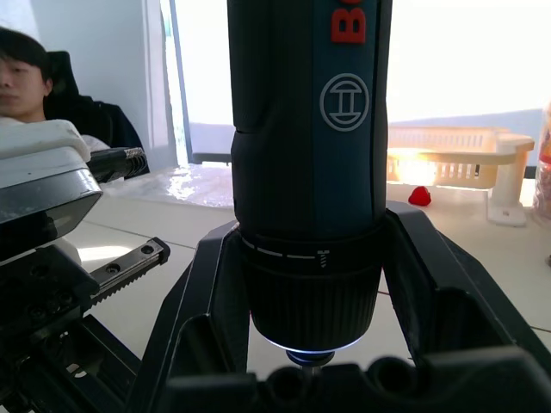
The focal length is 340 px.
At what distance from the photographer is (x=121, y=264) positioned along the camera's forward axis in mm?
150

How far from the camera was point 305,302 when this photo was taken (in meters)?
0.084

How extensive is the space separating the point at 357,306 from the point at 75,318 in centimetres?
10.4

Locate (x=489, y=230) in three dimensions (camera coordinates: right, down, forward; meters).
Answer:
(0.277, 0.030, 0.429)

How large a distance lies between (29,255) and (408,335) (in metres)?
0.125

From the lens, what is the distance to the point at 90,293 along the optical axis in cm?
12.3

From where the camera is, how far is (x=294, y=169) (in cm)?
7.2

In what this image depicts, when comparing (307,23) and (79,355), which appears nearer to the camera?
(307,23)

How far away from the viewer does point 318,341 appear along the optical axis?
90 mm

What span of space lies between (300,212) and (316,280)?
18mm

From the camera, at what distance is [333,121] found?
0.070 meters

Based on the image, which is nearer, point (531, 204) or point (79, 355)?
point (79, 355)

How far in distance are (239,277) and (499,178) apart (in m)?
0.467

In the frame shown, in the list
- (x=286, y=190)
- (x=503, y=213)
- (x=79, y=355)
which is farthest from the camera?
(x=503, y=213)

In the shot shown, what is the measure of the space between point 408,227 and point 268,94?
4.4 cm

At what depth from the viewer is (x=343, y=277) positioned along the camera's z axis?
3.19 inches

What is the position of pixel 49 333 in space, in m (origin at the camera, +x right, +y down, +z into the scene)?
(-0.082, 0.045, 0.116)

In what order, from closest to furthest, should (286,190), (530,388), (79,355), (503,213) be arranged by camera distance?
(530,388) < (286,190) < (79,355) < (503,213)

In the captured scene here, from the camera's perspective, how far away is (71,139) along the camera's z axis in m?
0.089

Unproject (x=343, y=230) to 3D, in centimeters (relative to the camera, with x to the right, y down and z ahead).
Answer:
(1.5, 0.5, 7.7)

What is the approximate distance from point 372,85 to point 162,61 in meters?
1.136

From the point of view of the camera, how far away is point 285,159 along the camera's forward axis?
73 millimetres

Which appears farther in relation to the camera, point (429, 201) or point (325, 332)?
point (429, 201)
